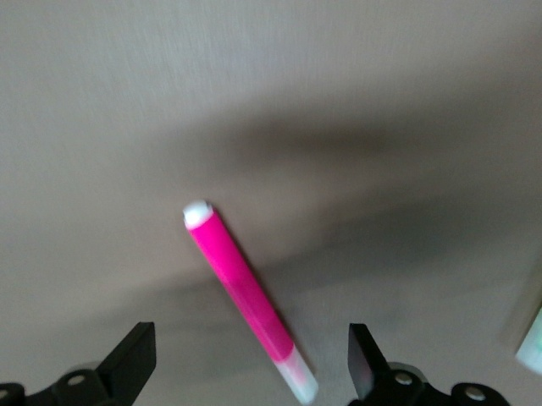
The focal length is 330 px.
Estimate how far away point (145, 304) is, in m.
0.186
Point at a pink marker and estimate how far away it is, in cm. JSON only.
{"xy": [206, 227], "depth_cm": 16.0}
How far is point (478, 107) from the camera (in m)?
0.149
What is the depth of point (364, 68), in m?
0.142
